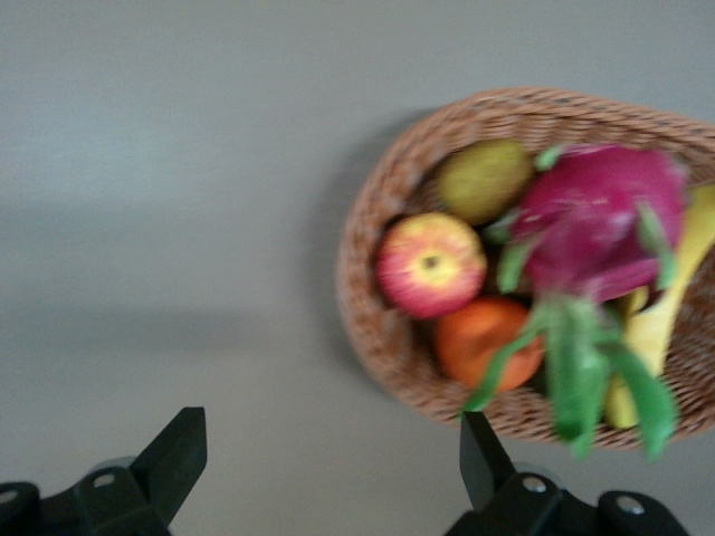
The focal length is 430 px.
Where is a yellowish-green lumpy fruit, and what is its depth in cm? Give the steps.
Pixel: (485, 178)
Edge pixels: (444, 201), (531, 158)
Apparent size = √((531 − 444)² + (201 − 158)²) = 97 px
Actual size ≈ 6.3 cm
Depth = focal length × actual size ÷ apparent size = 430 × 6.3 ÷ 97 = 27.9 cm
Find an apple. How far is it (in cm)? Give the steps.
Pixel: (430, 267)
Edge pixels: (377, 280), (482, 248)
Apparent size = √((482 − 377)² + (280 − 248)²) = 110 px
Actual size ≈ 7.2 cm
Depth = focal length × actual size ÷ apparent size = 430 × 7.2 ÷ 110 = 28.1 cm
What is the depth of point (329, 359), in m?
0.365
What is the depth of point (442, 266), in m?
0.280
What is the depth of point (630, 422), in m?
0.306
